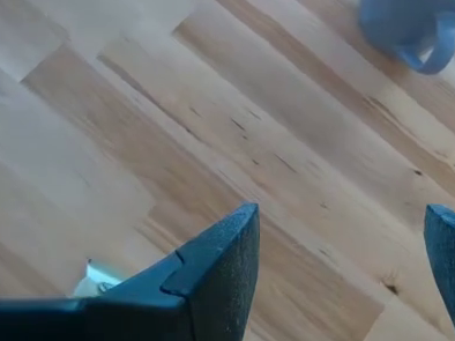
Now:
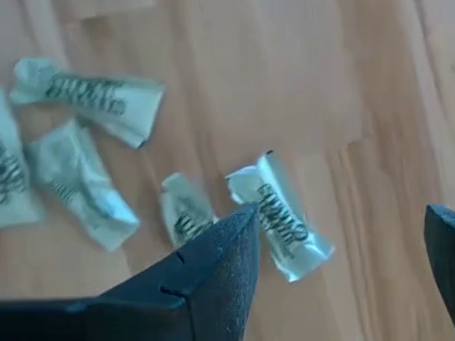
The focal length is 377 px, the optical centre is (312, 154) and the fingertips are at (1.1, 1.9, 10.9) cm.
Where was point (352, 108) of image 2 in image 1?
[134, 186]
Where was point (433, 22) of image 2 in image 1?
[157, 91]
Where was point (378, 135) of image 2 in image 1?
[167, 191]
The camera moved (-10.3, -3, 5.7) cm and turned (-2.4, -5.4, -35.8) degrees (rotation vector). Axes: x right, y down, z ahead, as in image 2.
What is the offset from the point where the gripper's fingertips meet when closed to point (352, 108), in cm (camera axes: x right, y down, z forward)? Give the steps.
Match in image 1: (134, 186)
Lens distortion: small
Corrected for the turn = (134, 186) rotated by (2.4, 5.4, 35.8) degrees = (192, 75)
Disparity in x = 192 - 352 = -160 px
Pixels from centre = 192 - 312 = -120 px
Depth = (focal length * move right - pixels from centre * move ahead) / disparity = (377 * (-10.3) - (-120) * 5.7) / (-160) = (-3883.1 - (-684)) / (-160) = -3199.1 / (-160) = 20.0 cm
Right of the camera = (x - centre x) * depth / focal length = (352 - 312) * 20.0 / 377 = 2.1 cm
Down from the camera = (y - centre y) * depth / focal length = (108 - 154) * 20.0 / 377 = -2.4 cm
Offset = (right, down, depth) - fingertips = (2.1, -2.4, 20.0) - (1.1, 1.9, 10.9) = (1.0, -4.3, 9.1) cm
Between the fingers? no
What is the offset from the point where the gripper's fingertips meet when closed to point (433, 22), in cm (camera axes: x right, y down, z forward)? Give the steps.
Match in image 1: (157, 91)
Lens distortion: small
Corrected for the turn = (157, 91) rotated by (2.4, 5.4, 35.8) degrees = (262, 10)
Disparity in x = 262 - 433 = -171 px
Pixels from centre = 262 - 312 = -50 px
Depth = (focal length * move right - pixels from centre * move ahead) / disparity = (377 * (-10.3) - (-50) * 5.7) / (-171) = (-3883.1 - (-285)) / (-171) = -3598.1 / (-171) = 21.0 cm
Right of the camera = (x - centre x) * depth / focal length = (433 - 312) * 21.0 / 377 = 6.7 cm
Down from the camera = (y - centre y) * depth / focal length = (22 - 154) * 21.0 / 377 = -7.4 cm
Offset = (right, down, depth) - fingertips = (6.7, -7.4, 21.0) - (1.1, 1.9, 10.9) = (5.6, -9.3, 10.1) cm
Between the fingers? no
